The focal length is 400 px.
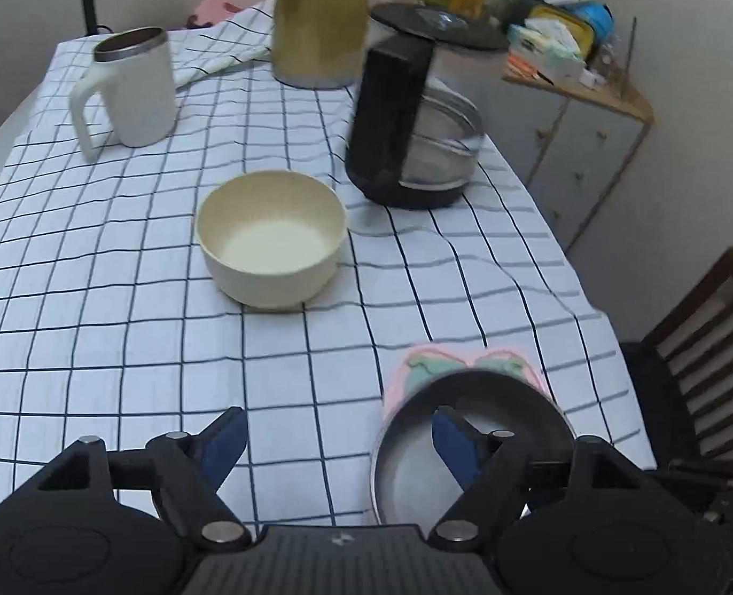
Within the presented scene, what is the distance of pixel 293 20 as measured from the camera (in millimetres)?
452

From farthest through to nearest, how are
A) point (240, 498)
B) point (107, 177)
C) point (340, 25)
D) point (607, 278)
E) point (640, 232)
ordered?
point (607, 278), point (640, 232), point (340, 25), point (107, 177), point (240, 498)

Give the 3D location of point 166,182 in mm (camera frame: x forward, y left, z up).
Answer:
(374, 209, 125)

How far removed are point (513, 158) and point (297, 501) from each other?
83.8 centimetres

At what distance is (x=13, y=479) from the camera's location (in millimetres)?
183

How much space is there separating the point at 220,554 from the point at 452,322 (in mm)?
289

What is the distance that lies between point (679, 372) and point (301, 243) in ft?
3.032

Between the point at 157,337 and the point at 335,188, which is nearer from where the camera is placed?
the point at 157,337

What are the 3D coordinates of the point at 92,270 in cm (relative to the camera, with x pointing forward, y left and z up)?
(29.8, 24.5, 2.7)

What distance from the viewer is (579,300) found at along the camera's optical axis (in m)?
0.357

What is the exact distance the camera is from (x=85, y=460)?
0.073 m

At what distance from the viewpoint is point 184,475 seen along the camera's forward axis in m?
0.073

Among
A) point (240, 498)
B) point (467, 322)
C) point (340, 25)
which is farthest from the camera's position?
point (340, 25)

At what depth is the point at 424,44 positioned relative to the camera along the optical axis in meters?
0.250

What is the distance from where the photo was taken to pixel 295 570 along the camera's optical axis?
1.88 inches

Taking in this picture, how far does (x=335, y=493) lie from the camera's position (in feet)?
0.764

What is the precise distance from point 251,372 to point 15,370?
0.211 m

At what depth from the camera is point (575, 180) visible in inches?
36.03

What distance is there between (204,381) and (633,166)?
1.124m

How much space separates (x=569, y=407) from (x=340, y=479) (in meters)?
0.196

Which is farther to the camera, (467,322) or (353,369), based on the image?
(467,322)

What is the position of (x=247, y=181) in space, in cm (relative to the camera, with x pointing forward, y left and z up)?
(31.1, 9.7, 9.7)

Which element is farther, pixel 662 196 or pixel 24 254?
pixel 662 196
